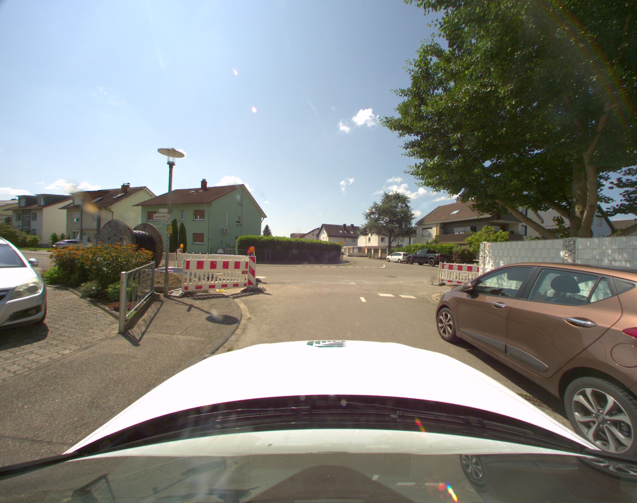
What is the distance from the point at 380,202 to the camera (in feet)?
158

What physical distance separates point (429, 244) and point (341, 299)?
30.6 meters

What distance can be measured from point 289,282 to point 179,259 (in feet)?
19.3

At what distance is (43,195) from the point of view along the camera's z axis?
131 feet

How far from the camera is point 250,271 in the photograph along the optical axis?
8.49m

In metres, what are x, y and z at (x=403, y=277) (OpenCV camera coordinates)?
(4.69, 1.56, 13.93)

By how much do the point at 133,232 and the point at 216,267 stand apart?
5.43 m

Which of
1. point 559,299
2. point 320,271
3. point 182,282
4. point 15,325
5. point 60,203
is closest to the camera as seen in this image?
point 559,299

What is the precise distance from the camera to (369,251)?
2281 inches

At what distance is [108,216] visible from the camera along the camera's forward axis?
33958 millimetres

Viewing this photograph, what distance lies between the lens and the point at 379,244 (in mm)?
64664

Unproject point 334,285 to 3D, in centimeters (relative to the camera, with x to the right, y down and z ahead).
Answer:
(49, 145, 977)

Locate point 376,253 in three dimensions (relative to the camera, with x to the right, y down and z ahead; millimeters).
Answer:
(12340, 818, 55422)

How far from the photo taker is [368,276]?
1378 centimetres

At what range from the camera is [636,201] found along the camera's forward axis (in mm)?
6501

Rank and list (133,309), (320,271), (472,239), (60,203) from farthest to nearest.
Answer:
(60,203)
(472,239)
(320,271)
(133,309)

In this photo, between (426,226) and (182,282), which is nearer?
(182,282)

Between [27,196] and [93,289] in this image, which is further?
[27,196]

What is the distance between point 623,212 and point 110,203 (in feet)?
155

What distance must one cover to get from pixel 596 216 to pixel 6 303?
12891 millimetres

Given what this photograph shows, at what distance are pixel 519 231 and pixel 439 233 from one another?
33.5ft

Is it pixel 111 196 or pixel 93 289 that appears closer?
pixel 93 289

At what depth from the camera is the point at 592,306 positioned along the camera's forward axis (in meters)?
2.09
